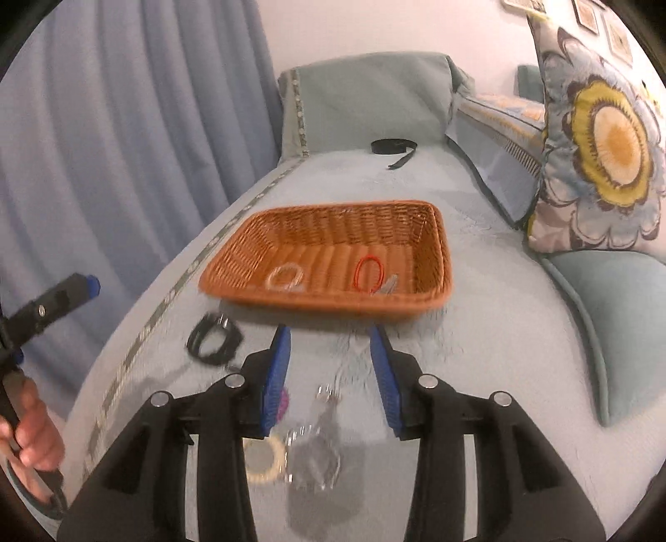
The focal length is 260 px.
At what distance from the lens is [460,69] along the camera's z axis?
790 mm

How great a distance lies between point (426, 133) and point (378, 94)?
258mm

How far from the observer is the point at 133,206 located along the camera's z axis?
0.46 meters

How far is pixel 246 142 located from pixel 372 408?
1.01 meters

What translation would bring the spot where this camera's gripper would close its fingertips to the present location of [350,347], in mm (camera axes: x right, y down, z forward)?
(18, 42, 127)

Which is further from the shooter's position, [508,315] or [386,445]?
[508,315]

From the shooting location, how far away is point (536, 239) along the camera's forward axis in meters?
0.29

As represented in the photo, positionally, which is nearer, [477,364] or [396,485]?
[396,485]

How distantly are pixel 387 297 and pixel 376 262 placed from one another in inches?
4.70

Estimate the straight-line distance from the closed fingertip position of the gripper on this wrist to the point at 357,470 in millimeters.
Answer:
129

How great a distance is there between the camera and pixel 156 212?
586 mm

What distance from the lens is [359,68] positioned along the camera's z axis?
2.770 ft

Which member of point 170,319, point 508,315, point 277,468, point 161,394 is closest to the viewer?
point 161,394

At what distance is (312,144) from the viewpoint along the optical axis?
1044mm

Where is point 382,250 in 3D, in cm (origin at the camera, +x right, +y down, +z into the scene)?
(7.0, -2.9, 35.3)

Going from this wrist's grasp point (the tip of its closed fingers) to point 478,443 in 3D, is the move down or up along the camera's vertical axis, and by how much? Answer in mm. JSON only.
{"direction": "down", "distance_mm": 17}

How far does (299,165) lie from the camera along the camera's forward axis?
92.6cm

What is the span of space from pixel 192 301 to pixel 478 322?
0.41 m

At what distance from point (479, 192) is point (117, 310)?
903 millimetres

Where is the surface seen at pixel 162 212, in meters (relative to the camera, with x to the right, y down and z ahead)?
(-0.486, -0.167, 0.609)

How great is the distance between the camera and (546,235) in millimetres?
273

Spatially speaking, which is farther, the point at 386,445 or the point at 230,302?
the point at 230,302

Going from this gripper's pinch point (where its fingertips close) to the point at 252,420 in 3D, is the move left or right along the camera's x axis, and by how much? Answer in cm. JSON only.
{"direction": "left", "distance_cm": 2.4}

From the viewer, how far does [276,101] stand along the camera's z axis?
106.6cm

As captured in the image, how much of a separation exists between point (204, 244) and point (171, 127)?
42.8 cm

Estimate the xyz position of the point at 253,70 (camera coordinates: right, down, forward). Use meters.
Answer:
(-0.359, -0.916, 0.866)

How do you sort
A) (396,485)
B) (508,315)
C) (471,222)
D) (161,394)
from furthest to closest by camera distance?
(471,222) > (508,315) > (396,485) > (161,394)
